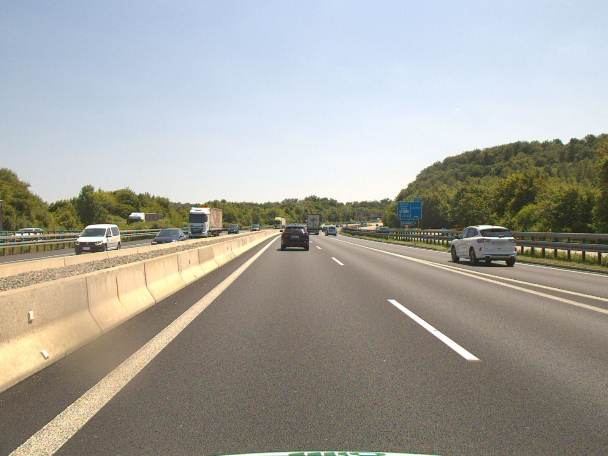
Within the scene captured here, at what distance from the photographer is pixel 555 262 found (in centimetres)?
2729

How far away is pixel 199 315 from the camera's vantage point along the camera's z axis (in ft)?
35.2

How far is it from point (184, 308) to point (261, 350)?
4260mm

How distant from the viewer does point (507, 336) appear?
352 inches

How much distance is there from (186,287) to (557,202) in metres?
62.4

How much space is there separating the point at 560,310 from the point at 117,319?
26.5ft

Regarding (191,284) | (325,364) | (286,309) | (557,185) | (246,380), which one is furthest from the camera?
(557,185)

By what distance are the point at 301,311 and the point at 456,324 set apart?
288cm

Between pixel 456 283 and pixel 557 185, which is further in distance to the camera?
pixel 557 185

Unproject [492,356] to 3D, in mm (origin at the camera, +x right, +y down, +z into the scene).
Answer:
(2276, 1480, 7429)

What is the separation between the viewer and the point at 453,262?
2795 cm

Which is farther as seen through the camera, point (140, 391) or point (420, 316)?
point (420, 316)

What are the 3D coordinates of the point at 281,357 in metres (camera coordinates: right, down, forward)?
(-0.27, 1.47, 7.34)

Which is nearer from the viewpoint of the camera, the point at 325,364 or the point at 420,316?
the point at 325,364

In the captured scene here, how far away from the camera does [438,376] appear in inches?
255

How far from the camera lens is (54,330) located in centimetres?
717

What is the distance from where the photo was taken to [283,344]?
818 cm

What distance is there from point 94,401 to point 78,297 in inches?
117

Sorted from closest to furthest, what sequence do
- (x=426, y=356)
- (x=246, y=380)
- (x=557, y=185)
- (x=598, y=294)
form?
1. (x=246, y=380)
2. (x=426, y=356)
3. (x=598, y=294)
4. (x=557, y=185)

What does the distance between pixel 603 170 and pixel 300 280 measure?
150 feet

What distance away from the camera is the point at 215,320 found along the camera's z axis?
393 inches

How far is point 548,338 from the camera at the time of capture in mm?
8786

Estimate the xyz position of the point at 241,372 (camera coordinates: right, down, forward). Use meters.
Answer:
(-0.66, 1.45, 6.47)
